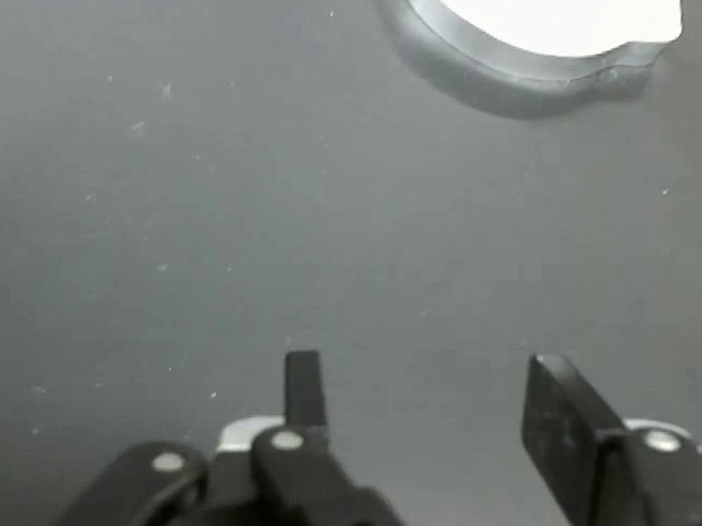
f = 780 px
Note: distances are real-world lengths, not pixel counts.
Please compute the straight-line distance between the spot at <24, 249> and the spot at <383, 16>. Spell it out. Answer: twenty-three centimetres
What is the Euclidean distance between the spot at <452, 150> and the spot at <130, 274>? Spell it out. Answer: seventeen centimetres
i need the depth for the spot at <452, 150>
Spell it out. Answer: thirty-nine centimetres
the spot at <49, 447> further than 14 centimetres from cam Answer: yep
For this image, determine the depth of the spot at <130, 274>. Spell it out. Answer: thirty-one centimetres
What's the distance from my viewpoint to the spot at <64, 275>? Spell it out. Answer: thirty centimetres
